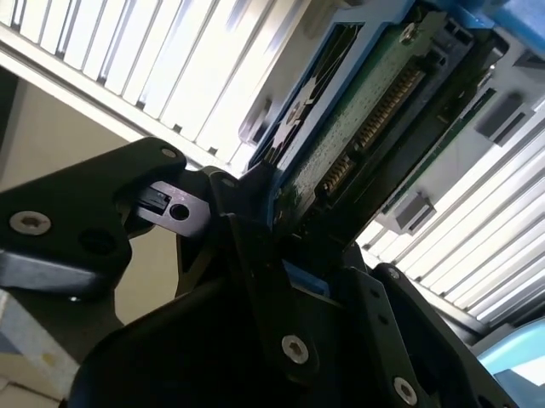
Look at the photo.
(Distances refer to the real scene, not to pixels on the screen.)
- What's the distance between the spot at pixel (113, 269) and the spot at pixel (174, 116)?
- 29.6 cm
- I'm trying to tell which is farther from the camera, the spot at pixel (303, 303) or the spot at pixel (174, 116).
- the spot at pixel (174, 116)
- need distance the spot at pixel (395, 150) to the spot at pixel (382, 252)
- 30.8 cm
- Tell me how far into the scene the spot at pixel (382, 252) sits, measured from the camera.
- 38.3 cm
